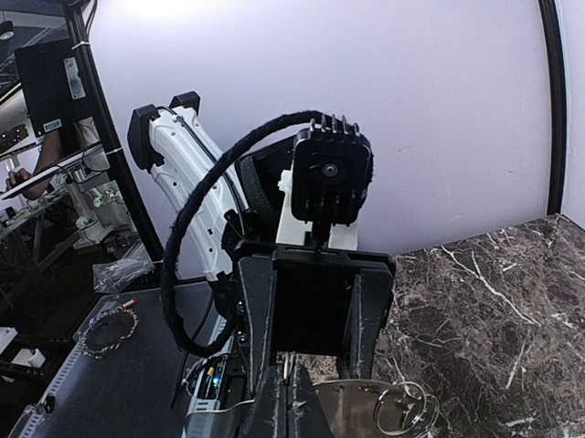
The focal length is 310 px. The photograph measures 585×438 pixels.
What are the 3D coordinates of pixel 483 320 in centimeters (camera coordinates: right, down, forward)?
(31.6, 15.9, 40.9)

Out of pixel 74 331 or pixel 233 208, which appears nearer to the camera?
pixel 233 208

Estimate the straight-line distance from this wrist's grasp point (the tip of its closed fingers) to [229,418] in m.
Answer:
0.37

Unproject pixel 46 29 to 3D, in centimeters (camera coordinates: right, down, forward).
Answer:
(-308.8, -247.8, 272.4)

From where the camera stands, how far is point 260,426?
61 mm

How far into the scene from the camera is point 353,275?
171mm

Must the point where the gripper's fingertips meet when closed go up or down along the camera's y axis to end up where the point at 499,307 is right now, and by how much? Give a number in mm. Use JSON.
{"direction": "down", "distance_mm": 91}

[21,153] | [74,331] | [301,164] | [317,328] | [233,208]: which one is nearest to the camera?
[301,164]

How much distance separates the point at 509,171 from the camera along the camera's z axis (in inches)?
23.42

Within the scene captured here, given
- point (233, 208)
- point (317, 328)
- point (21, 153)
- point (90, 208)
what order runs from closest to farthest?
point (317, 328)
point (233, 208)
point (90, 208)
point (21, 153)

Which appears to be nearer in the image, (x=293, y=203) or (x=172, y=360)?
(x=293, y=203)

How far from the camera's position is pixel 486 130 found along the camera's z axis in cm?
56.3

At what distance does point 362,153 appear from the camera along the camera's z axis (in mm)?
138

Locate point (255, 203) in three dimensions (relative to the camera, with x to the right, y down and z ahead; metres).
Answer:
(-0.023, -0.013, 0.259)

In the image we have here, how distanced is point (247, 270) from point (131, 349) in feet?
1.77

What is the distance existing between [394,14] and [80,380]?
0.95 m

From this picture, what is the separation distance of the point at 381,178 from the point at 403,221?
0.11 m

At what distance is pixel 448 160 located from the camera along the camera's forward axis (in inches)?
23.52

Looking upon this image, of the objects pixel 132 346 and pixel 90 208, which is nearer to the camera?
pixel 132 346

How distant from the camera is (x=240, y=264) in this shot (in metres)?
0.17

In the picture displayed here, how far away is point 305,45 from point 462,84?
326mm

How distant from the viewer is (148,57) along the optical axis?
53.3 cm

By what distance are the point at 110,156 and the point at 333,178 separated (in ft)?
2.04

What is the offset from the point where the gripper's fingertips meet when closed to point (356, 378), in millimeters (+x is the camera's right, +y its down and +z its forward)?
(30, 14, 24)

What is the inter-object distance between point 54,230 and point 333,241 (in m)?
4.09

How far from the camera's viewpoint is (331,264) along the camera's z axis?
0.560ft

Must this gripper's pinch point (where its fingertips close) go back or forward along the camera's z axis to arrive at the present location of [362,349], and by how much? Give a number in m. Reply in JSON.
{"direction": "forward", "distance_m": 0.035}
